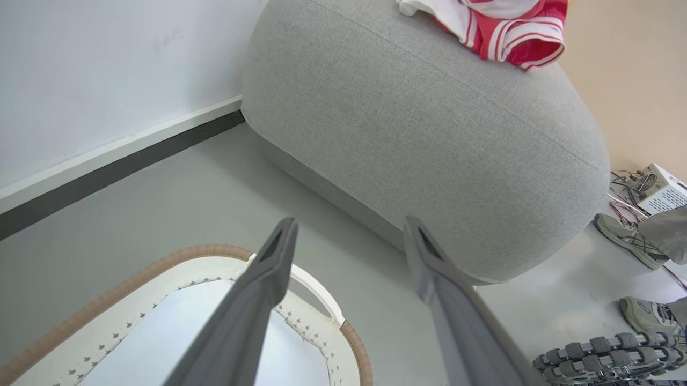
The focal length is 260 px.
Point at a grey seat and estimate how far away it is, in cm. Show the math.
Pixel: (416, 129)
Edges: (246, 66), (599, 206)
Apparent size = √((599 − 246)² + (206 − 66)²) = 380 px
Real size ≈ 53.2 cm
Depth = focal length × real size / apparent size = 260 × 53.2 / 380 = 36.4 cm
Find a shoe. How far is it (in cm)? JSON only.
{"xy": [619, 229], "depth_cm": 84.4}
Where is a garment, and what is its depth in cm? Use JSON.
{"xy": [509, 30], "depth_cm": 30.9}
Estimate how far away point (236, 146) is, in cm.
57.9
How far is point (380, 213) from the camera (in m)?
0.43
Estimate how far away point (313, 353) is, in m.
0.29
